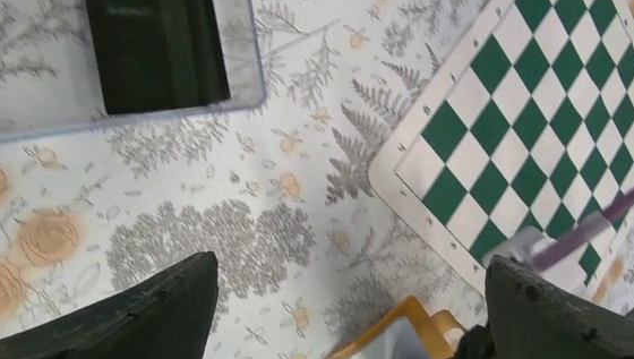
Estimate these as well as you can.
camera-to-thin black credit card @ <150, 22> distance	0.264 meters
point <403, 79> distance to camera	0.365 meters
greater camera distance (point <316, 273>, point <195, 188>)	point <316, 273>
